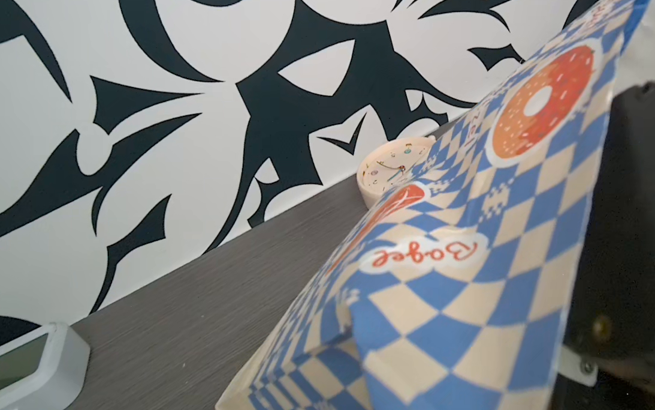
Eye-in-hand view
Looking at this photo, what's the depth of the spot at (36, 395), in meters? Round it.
0.46 m
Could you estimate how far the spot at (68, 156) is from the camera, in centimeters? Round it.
53 cm
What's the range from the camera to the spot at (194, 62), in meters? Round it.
0.53 m
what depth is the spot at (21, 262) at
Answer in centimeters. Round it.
57 cm
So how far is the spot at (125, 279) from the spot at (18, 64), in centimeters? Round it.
27 cm
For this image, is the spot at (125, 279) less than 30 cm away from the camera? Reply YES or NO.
NO
